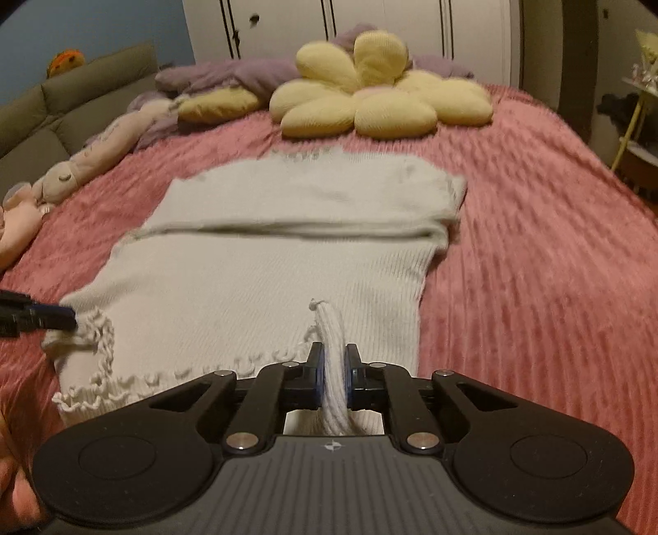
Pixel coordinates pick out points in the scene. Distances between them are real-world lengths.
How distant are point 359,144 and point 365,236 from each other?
0.281m

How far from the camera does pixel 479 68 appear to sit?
1.645 m

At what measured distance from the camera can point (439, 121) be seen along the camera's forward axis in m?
0.531

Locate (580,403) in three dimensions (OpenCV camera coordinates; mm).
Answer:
(167, 83, 142)

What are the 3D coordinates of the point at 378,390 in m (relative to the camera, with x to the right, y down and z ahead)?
(0.015, 0.035, 0.092)

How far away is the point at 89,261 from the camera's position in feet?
1.259

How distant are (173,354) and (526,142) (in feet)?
2.069

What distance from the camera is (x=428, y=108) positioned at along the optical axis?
50.0 cm

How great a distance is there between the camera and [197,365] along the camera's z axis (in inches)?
8.70

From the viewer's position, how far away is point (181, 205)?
406 mm

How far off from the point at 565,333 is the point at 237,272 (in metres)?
0.297

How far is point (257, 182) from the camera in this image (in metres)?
0.438

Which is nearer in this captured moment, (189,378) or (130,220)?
(189,378)

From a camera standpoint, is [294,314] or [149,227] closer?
[294,314]

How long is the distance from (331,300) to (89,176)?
954 millimetres

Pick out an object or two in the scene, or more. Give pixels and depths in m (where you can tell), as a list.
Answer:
- green sofa [74, 103]
- plush toy [74, 173]
- yellow flower-shaped cushion [383, 94]: 0.550 m

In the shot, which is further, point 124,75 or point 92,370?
point 124,75

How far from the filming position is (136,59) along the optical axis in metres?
1.281
